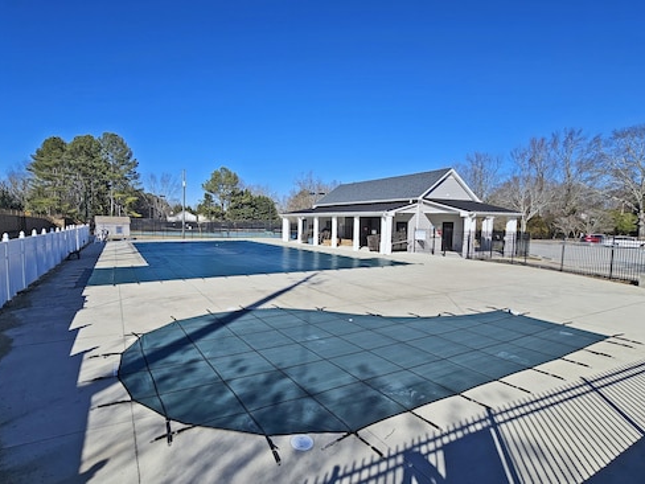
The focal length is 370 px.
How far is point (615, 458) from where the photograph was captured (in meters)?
3.31

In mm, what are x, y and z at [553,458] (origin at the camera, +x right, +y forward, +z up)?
(1878, 3238, -1778)

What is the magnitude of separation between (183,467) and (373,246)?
2197cm

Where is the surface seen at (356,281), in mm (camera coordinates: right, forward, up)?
(1064, 12348, -1286)

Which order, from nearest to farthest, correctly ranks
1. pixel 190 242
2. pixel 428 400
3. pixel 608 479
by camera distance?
pixel 608 479 → pixel 428 400 → pixel 190 242

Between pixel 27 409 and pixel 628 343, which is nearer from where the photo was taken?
pixel 27 409

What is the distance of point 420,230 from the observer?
2425 cm

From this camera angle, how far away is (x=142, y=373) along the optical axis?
14.4ft

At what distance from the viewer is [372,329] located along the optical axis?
673 centimetres

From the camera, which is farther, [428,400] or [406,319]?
[406,319]

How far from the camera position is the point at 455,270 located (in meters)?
15.9

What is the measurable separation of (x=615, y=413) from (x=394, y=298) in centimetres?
569

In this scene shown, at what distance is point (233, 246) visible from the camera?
27.3m

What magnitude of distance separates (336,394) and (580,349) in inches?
173

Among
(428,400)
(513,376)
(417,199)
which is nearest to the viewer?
(428,400)

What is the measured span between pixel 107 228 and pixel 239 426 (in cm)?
3470

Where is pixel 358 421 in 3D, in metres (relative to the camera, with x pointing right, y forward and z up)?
(0.33, 3.59, -1.72)

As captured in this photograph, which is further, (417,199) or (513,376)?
(417,199)

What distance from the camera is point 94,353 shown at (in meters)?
4.94

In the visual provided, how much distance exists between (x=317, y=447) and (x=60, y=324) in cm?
566

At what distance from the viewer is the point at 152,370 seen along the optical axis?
14.7 ft

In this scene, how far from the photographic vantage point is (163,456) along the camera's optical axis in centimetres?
284

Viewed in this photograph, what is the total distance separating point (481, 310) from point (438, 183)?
59.2 feet
